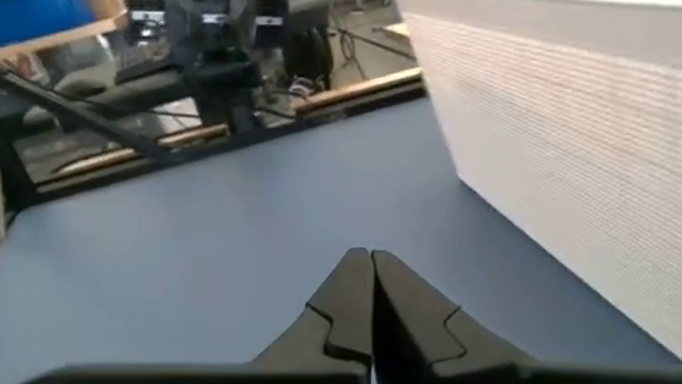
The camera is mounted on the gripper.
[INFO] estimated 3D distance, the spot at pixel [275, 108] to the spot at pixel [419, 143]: 28.3 centimeters
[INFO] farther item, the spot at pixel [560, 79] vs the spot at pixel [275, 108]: The spot at pixel [275, 108]
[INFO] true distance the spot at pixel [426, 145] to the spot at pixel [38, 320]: 51.3 centimeters
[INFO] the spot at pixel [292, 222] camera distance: 54.1 centimeters
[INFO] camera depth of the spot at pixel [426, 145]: 65.4 centimeters
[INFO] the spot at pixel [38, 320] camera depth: 47.0 centimeters
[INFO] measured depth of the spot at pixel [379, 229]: 48.1 centimeters
